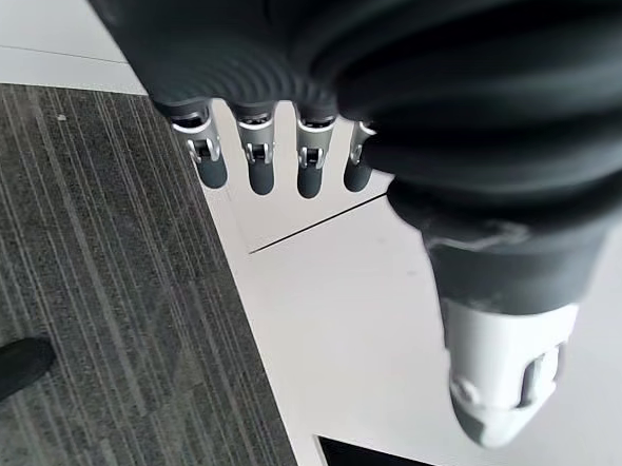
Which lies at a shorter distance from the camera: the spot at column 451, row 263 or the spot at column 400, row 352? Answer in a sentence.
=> Comparing the spot at column 451, row 263 with the spot at column 400, row 352, the nearer to the camera is the spot at column 451, row 263.
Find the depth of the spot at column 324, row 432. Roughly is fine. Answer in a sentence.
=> The spot at column 324, row 432 is at a depth of 25 inches.
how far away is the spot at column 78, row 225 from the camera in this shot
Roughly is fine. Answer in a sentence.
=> The distance between the lens and the spot at column 78, row 225 is 23 inches.
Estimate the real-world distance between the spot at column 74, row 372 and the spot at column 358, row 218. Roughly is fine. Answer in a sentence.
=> The segment joining the spot at column 74, row 372 and the spot at column 358, row 218 has a length of 20 inches.
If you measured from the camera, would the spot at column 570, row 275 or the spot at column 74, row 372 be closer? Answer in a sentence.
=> In this photo, of the spot at column 570, row 275 and the spot at column 74, row 372, the one closer to the camera is the spot at column 570, row 275.
